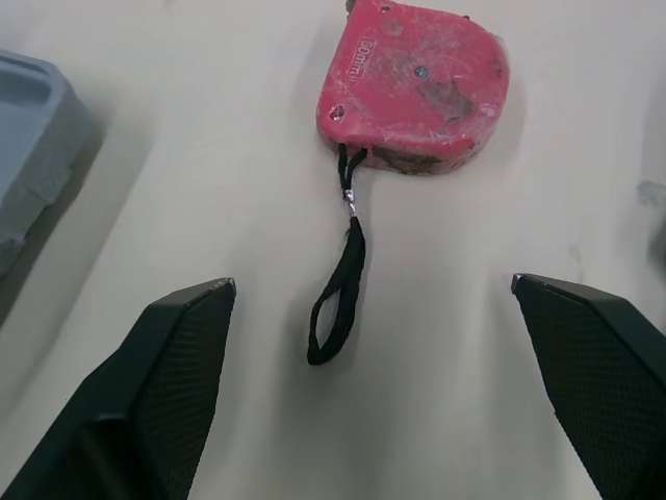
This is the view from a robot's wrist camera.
Input: Tell me how far into the scene the red tape measure located at (x=416, y=89) sits, measured from the camera. Tell me briefly.
Output: It's roughly 13.0 centimetres from the lens.
Input: How far off is the spot at pixel (x=206, y=428) from whoever took this picture? Tell me briefly.
Output: Roughly 8.0 centimetres.
Input: please estimate depth for the spot at pixel (x=189, y=294)
Tell me briefly.
Output: The camera is 8.4 centimetres from the spot at pixel (x=189, y=294).
Input: Can you tell how far the spot at pixel (x=91, y=331) is from the camera? Tell me briefly.
Output: The depth is 11.5 centimetres.
Input: What's the length of the vector from the spot at pixel (x=302, y=344) to the red tape measure located at (x=416, y=89)? Tell me briefly.
Output: They're about 8.6 centimetres apart.
Input: Find out if the spot at pixel (x=624, y=144) is farther than 30 centimetres from the camera
(yes/no)
Output: No
Input: what's the real distance the spot at pixel (x=335, y=117) to the spot at pixel (x=206, y=428)
Tell me briefly.
Output: About 9.3 centimetres, straight-line.
Input: Check: the spot at pixel (x=335, y=117) nearer than 7 centimetres to camera? (yes/no)
Output: No
